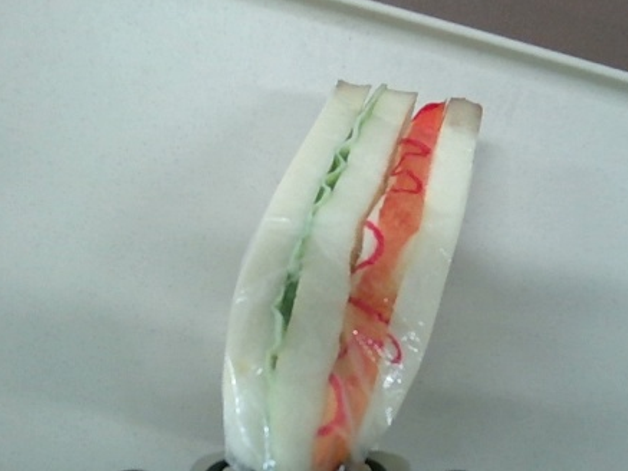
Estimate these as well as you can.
true distance the tray @ (65, 183) to the sandwich @ (351, 313) (centimetres): 15
measured depth of the tray @ (65, 183) (centimetres): 23
farther one between the point at (266, 28) and the point at (341, 295): point at (266, 28)
the sandwich @ (351, 313) distance from lens (centimetres): 12
depth at the point at (571, 326) (centimetres): 22
measured depth of the point at (627, 59) (centimetres): 20
